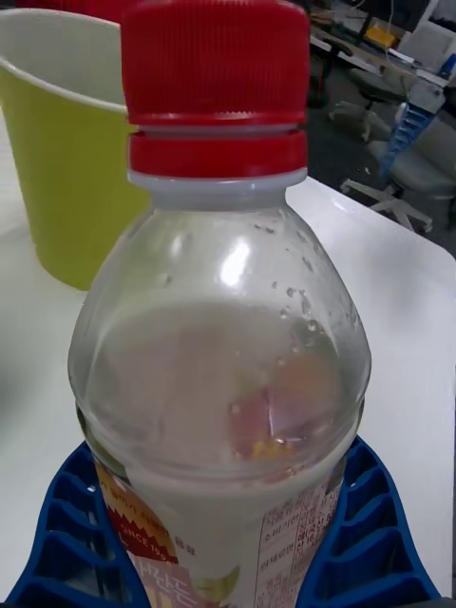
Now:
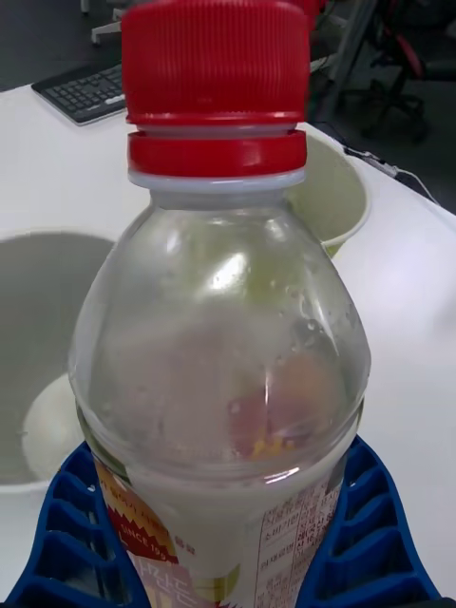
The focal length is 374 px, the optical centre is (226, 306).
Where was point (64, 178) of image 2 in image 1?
out of view
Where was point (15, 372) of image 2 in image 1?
out of view
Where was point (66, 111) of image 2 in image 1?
out of view
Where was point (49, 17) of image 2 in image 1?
out of view
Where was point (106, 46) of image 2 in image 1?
out of view
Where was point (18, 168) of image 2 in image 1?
out of view
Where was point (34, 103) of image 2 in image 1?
out of view
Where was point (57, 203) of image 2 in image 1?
out of view
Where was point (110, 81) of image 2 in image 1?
out of view
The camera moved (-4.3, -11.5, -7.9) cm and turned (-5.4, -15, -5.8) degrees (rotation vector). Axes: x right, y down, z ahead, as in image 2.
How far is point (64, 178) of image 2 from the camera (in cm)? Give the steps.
Match in image 1: out of view, so can't triangulate
Depth: about 67.4 cm
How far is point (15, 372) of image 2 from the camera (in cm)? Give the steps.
Match in image 1: out of view, so can't triangulate
Depth: about 40.9 cm
